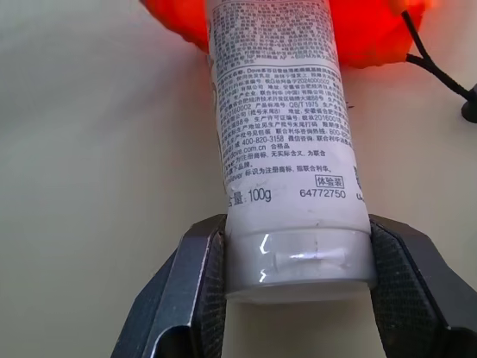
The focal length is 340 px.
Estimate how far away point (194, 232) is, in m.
0.08
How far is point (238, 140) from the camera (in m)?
0.09
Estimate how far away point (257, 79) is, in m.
0.09
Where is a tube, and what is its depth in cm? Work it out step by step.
Position in the image: (279, 129)
Edge pixels: (220, 153), (351, 144)
Size in the image = sqrt((351 - 220)^2 + (153 - 144)^2) = 131 px
True size: about 3.6 cm
Distance from the camera = focal length * true size / size in the image = 340 * 3.6 / 131 = 9.3 cm
